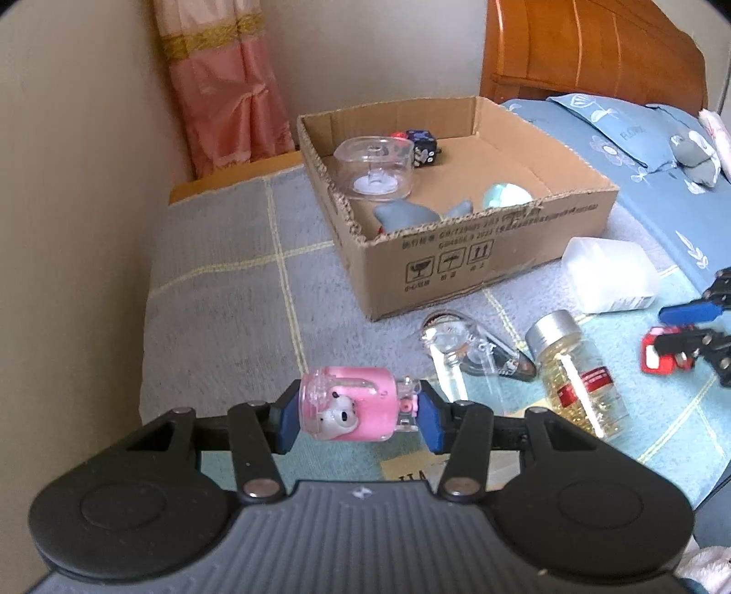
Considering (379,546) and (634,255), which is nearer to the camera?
(379,546)

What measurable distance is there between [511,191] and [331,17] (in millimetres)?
909

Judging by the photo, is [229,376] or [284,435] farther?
[229,376]

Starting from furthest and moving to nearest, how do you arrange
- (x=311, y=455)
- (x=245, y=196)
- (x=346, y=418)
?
(x=245, y=196) > (x=311, y=455) > (x=346, y=418)

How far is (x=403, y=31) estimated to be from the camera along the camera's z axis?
0.815 m

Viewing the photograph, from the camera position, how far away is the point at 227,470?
18.4cm

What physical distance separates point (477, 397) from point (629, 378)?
0.455ft

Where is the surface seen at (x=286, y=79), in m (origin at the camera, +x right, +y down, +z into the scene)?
(-0.231, -0.696, 0.856)

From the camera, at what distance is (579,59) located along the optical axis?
2.546ft

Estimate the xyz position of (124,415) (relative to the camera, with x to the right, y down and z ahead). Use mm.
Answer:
(-241, 110, 270)

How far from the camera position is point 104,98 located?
0.956 ft

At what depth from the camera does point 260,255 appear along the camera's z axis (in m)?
0.299

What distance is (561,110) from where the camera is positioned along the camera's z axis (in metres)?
0.831

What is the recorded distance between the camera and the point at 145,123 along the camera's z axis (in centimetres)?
43.6

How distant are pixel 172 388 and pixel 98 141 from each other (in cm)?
33.2

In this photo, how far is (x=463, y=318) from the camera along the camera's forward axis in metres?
0.242

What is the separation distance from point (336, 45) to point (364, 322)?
0.987 meters

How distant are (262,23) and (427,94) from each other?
2.199 feet

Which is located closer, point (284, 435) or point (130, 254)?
point (284, 435)

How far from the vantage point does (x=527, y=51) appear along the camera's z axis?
2.468 ft

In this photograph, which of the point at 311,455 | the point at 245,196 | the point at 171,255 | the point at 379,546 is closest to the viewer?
the point at 379,546

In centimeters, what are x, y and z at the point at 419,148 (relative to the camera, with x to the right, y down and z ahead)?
(6.4, -17.6, 34.5)

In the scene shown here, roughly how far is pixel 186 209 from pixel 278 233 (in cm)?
14.0
